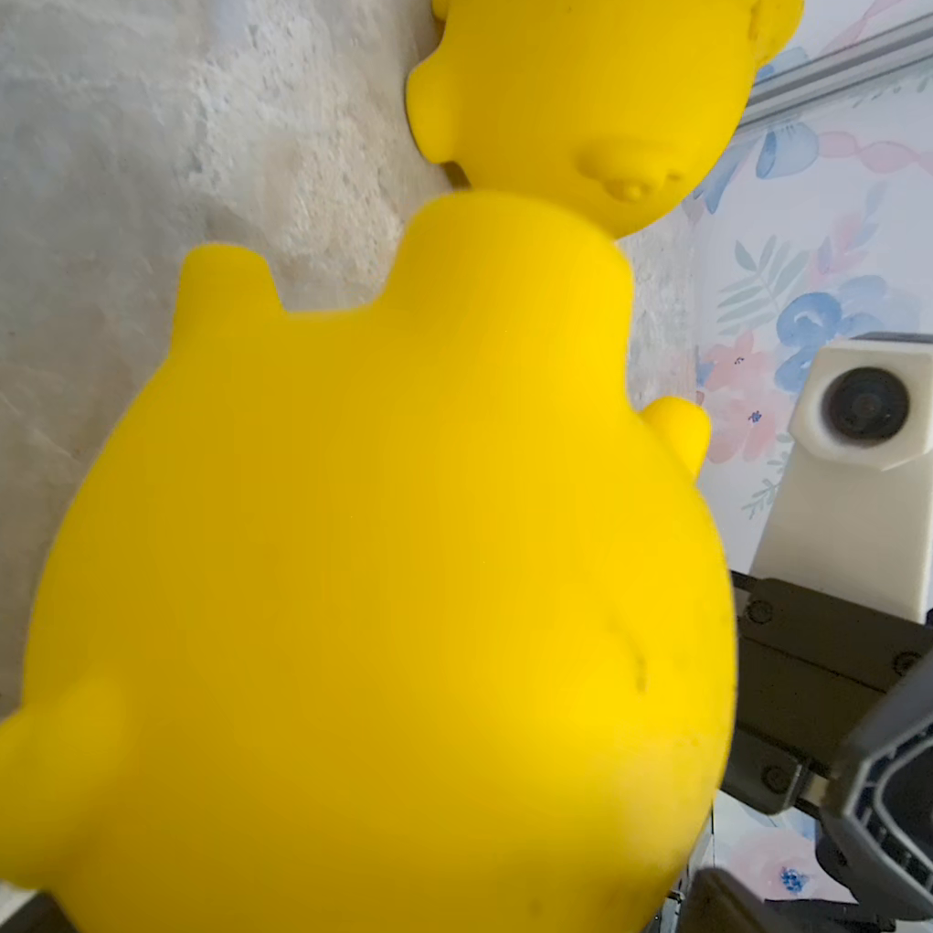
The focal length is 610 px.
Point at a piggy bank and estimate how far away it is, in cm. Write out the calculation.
Pixel: (583, 90)
Edge pixels: (408, 111), (743, 111)
Span in pixels = 743 - 408 = 335 px
Actual span ~ 10.3 cm
Distance = focal length * actual span / span in pixels = 610 * 10.3 / 335 = 18.8 cm
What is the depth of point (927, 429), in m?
0.17
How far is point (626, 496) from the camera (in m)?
0.07
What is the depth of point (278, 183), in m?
0.15
